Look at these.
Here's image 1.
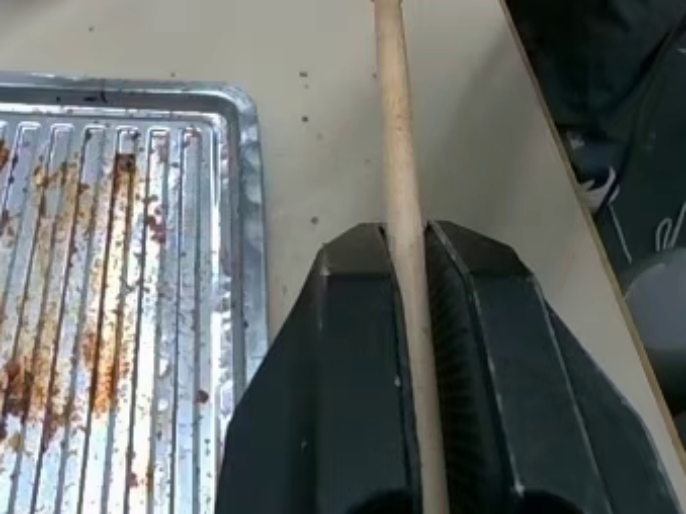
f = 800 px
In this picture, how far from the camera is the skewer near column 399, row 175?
10.3 cm.
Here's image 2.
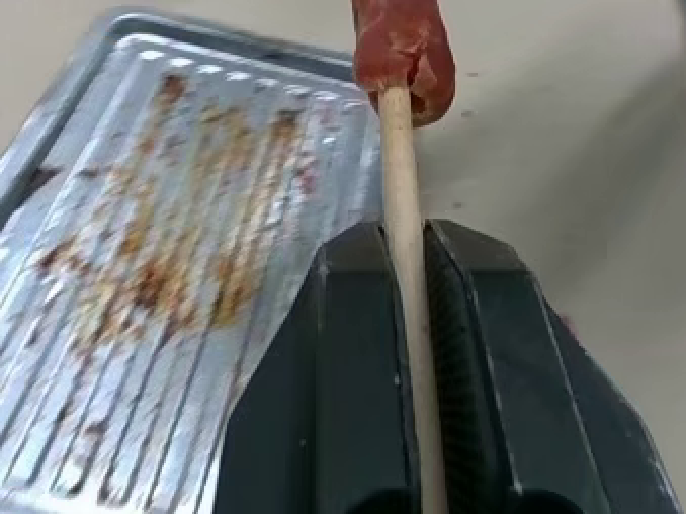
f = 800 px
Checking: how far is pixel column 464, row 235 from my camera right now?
About 8.7 cm.
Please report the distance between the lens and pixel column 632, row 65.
That's 37.6 cm.
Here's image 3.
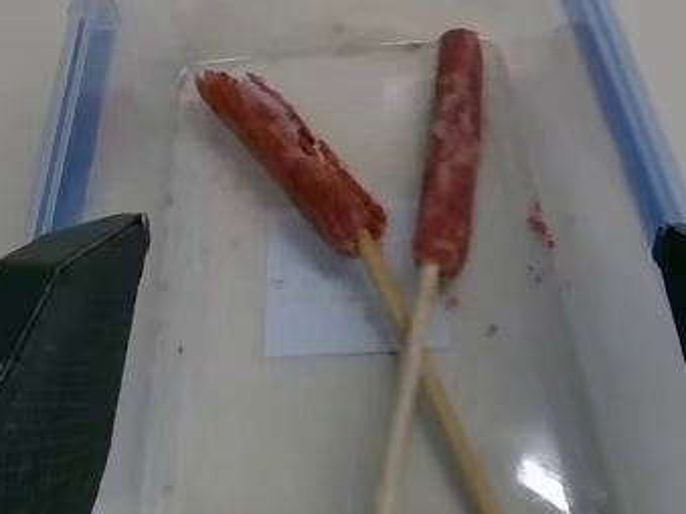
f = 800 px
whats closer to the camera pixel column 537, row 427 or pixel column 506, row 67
The closer one is pixel column 537, row 427.
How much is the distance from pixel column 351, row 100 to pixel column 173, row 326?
They're about 9.7 cm apart.
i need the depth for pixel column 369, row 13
Depth: 28.8 cm.
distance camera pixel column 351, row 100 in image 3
The camera is 26.7 cm from pixel column 351, row 100 in image 3.
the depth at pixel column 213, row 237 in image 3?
Approximately 24.2 cm.
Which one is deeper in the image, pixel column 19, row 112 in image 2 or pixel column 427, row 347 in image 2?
Pixel column 19, row 112 in image 2 is more distant.
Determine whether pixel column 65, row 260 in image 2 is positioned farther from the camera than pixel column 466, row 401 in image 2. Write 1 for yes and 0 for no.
1
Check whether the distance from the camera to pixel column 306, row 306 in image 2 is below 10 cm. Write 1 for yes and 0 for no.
1
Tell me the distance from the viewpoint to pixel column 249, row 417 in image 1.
I'd estimate 6.9 cm.
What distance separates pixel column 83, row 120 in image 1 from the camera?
Roughly 31.0 cm from the viewpoint.
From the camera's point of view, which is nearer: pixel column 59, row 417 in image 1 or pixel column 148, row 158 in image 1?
Pixel column 59, row 417 in image 1, it seems.
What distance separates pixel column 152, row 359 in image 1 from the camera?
Depth: 25.1 cm.
